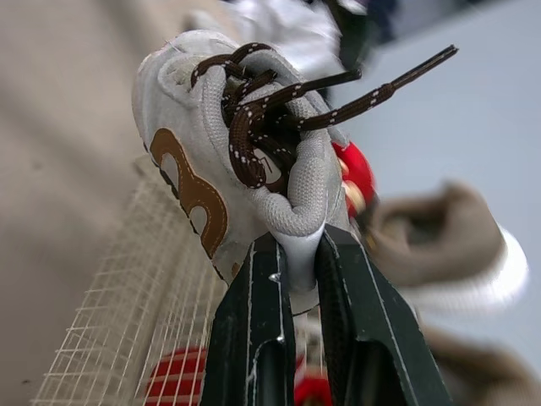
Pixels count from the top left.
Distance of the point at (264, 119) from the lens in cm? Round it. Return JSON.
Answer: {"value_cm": 10}
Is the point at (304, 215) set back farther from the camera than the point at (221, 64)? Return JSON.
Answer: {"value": false}
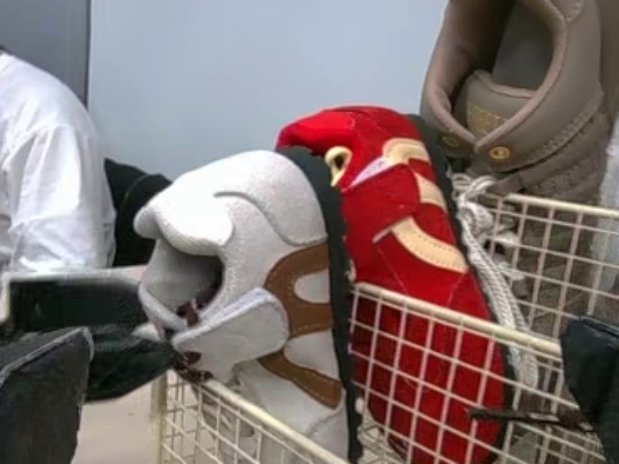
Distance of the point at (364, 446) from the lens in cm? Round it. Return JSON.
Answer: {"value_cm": 27}
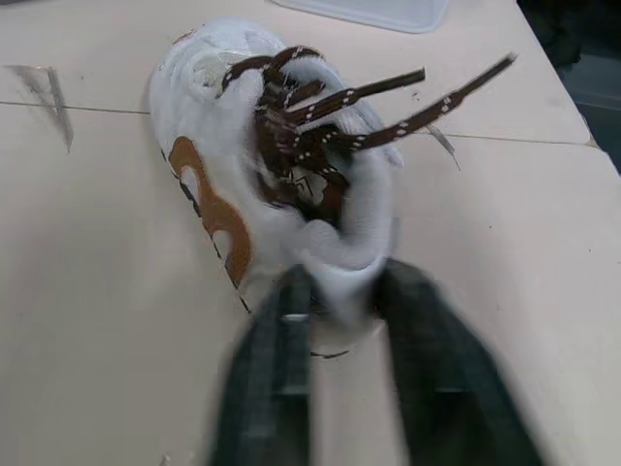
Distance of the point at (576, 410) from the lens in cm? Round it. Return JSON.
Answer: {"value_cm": 13}
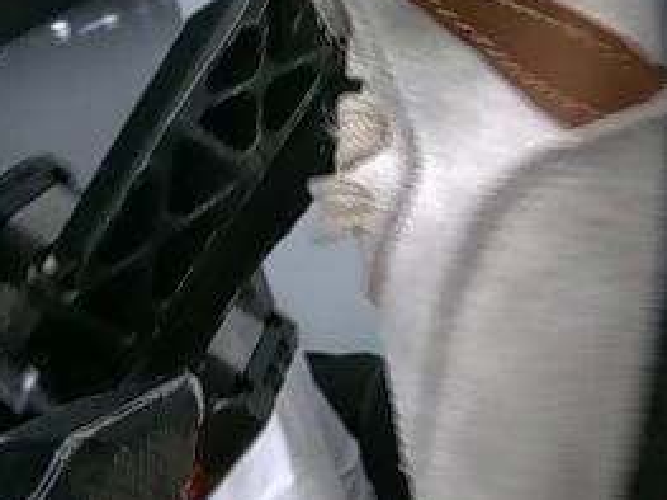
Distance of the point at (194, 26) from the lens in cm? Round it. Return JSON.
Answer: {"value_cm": 16}
